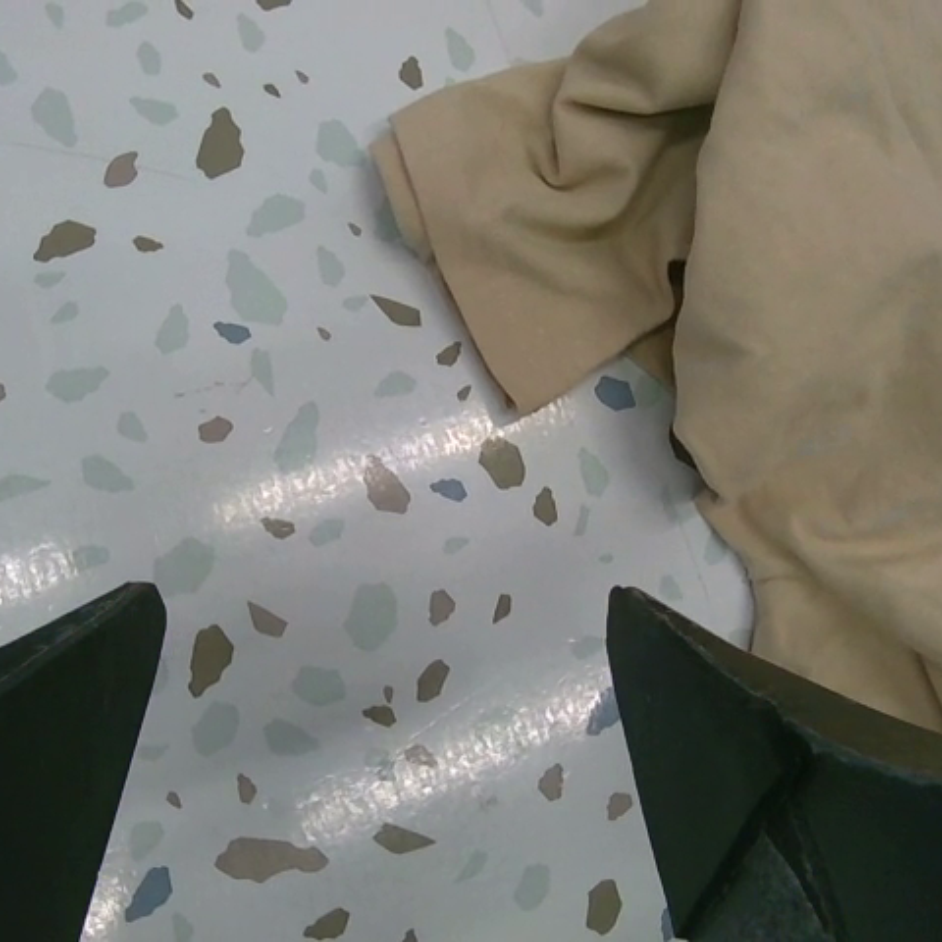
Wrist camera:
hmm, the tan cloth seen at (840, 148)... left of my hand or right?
right
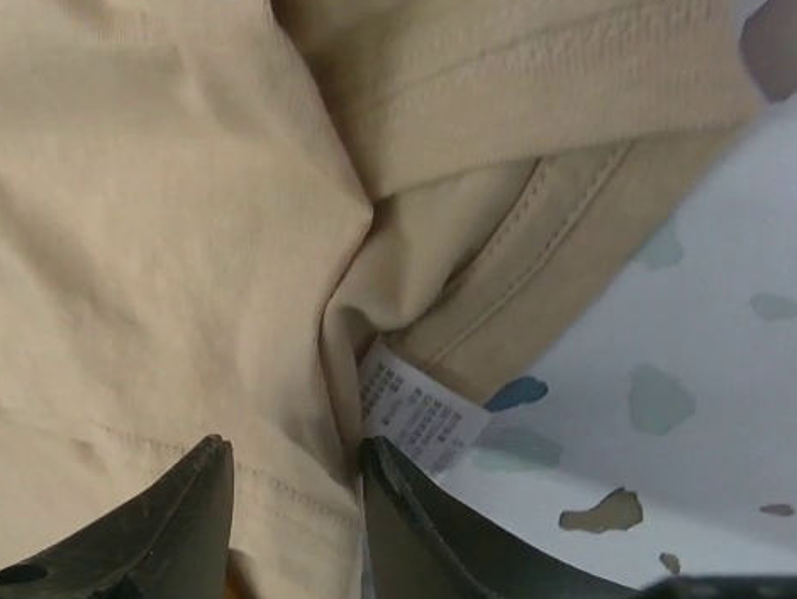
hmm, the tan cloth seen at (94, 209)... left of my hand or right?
left
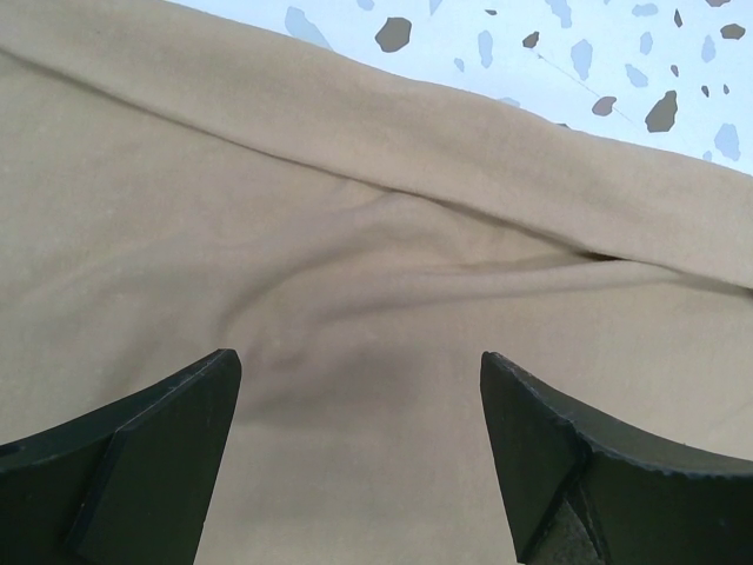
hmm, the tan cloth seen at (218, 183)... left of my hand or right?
left
